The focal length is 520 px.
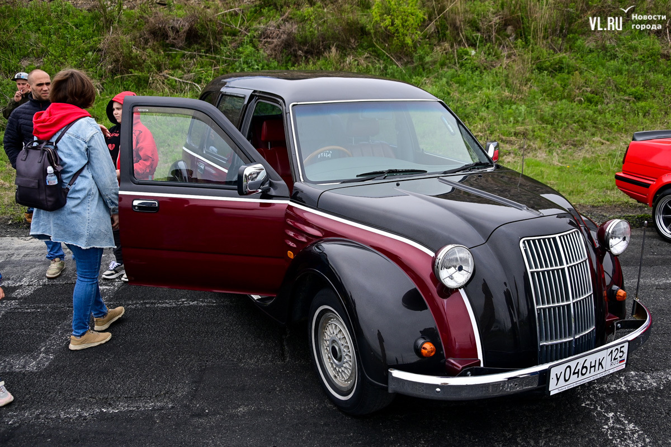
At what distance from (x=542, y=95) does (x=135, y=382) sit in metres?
10.9

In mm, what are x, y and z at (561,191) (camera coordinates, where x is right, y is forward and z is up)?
(3578, 8234, 500)

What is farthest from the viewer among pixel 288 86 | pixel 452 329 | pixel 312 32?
pixel 312 32

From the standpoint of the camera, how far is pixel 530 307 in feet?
9.18

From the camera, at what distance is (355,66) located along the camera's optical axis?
491 inches

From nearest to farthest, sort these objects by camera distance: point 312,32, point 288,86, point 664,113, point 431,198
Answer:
point 431,198 → point 288,86 → point 664,113 → point 312,32

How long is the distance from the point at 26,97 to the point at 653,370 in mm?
6658

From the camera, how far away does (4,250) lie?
632 cm

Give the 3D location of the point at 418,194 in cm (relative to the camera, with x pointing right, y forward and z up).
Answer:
(54, 338, 19)

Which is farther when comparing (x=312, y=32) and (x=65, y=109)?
(x=312, y=32)

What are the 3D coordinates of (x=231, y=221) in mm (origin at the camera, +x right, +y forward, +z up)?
(-765, 3818, 14)

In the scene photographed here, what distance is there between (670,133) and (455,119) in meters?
4.16

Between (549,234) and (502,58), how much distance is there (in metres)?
11.0

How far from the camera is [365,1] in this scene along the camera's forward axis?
550 inches

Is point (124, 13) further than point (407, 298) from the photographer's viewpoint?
Yes

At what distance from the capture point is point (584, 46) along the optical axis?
12945 millimetres

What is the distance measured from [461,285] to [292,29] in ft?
38.8

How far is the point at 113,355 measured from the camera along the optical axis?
157 inches

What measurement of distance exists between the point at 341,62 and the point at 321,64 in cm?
51

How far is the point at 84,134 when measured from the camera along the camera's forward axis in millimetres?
3707

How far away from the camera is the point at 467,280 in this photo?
277cm

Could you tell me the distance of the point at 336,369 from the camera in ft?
10.8
